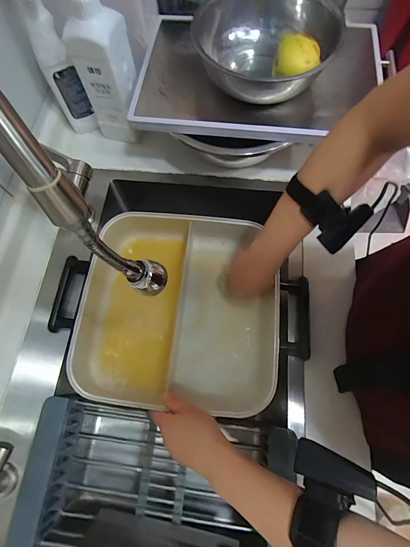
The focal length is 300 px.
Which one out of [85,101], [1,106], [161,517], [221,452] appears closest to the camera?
[1,106]

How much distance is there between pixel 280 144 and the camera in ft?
1.577

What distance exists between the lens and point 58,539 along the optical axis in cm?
42.4

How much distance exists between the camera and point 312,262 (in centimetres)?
51.9

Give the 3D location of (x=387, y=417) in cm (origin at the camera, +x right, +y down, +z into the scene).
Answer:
(21.0, 16.6, 35.5)

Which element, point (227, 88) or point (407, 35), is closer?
point (227, 88)

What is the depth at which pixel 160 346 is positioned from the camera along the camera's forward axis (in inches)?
20.24

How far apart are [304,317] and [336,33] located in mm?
490

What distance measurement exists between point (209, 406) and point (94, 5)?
617 mm

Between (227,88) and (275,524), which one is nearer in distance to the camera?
(275,524)

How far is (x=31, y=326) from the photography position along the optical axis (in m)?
0.501

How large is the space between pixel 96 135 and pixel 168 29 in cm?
24.9

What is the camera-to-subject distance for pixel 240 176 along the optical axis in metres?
0.582

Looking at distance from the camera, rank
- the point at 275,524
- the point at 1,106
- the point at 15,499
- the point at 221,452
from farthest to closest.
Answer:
the point at 15,499 → the point at 221,452 → the point at 275,524 → the point at 1,106

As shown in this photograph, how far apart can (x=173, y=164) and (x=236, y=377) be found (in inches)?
16.49

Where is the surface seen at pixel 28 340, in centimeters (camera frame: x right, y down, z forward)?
(-29.8, 11.3, 49.8)

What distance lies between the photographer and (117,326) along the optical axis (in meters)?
0.509

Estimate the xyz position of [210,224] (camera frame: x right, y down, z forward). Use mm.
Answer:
(10, -87, 522)

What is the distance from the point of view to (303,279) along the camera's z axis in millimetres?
489

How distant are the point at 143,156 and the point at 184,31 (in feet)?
0.836

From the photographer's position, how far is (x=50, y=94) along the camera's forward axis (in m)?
0.555

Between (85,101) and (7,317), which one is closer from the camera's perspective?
(7,317)

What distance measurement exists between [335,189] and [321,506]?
12.06 inches
